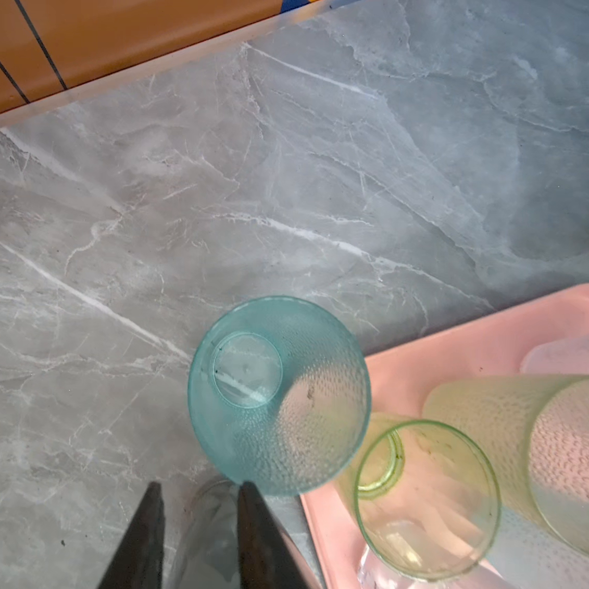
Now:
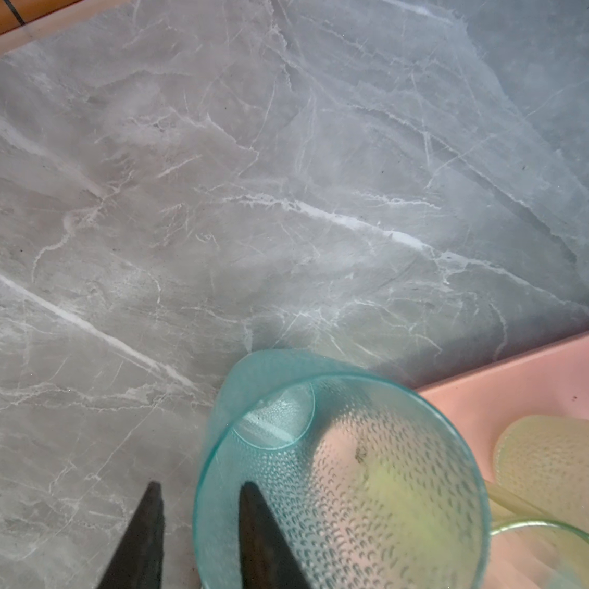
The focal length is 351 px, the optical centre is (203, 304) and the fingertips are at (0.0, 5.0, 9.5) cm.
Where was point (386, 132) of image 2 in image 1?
[332, 170]
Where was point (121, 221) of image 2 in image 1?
[135, 230]
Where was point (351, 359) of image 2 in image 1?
[310, 337]
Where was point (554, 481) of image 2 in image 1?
[464, 420]
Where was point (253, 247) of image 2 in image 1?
[235, 251]
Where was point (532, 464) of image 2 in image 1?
[450, 413]
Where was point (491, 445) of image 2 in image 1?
[420, 403]
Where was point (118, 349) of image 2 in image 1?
[130, 327]
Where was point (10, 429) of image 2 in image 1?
[40, 391]
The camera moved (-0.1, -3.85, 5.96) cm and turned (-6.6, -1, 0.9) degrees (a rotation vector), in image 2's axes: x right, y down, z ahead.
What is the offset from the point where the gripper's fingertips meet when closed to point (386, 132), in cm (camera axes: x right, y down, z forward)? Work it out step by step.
Same point in image 1: (332, 170)
Lens distortion: small
Without the rotation = (332, 170) rotated by (6.6, 1, -0.9) degrees = (344, 118)
Shift in x = 344 - 386 = -42 px
Pixels from centre = 344 - 203 = 141 px
Depth = (focal length * move right - pixels from centre * move ahead) / shift = (351 * (-0.1) - 141 * 5.96) / (-42) = (-35.1 - 840.36) / (-42) = -875.46 / (-42) = 20.8 cm
Right of the camera: about 10.8 cm
Down from the camera: about -9.6 cm
From the fingertips = (right, down, depth) - fingertips = (10.8, -9.6, 20.8) - (0.0, 5.0, 9.5) = (10.8, -14.6, 11.3) cm
Would the fingertips close on that exact spot? no
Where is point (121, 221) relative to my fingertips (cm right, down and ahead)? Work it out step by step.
Same point in image 1: (135, 230)
Lens distortion: small
Without the rotation = (135, 230) rotated by (6.6, 1, -0.9) degrees = (138, 188)
Shift in y = 188 - 221 = -33 px
Pixels from centre = 188 - 304 = -116 px
Depth = (focal length * move down - pixels from centre * move ahead) / shift = (351 * (-3.85) - (-116) * 5.96) / (-33) = (-1351.35 - (-691.36)) / (-33) = -659.99 / (-33) = 20.0 cm
Right of the camera: about -4.7 cm
Down from the camera: about -4.4 cm
From the fingertips = (right, down, depth) - fingertips = (-4.7, -4.4, 20.0) - (0.0, 5.0, 9.5) = (-4.7, -9.4, 10.5) cm
Would the fingertips close on that exact spot? no
